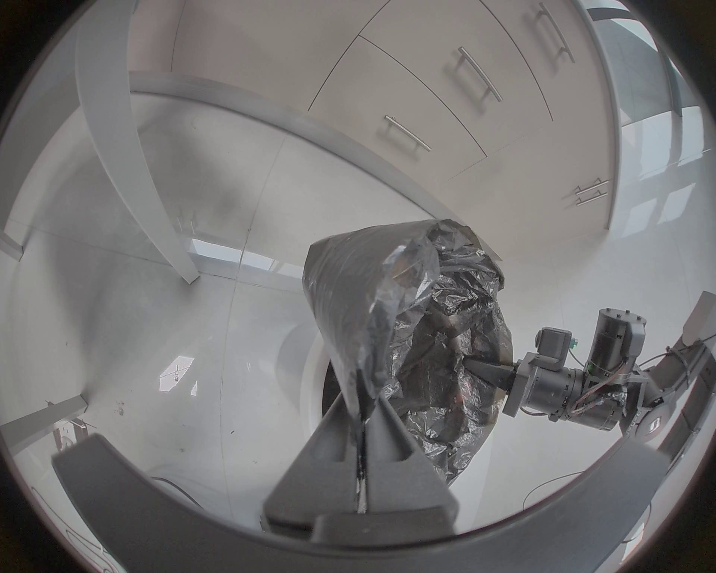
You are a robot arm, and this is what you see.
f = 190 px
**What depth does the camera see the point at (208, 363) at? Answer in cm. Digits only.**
26.1

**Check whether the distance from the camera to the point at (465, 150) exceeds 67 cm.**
nope

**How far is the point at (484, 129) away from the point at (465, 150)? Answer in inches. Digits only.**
3.2

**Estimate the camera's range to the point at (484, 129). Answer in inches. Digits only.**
13.8

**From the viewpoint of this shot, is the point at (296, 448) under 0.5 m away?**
yep

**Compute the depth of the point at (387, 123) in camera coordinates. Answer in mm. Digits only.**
389

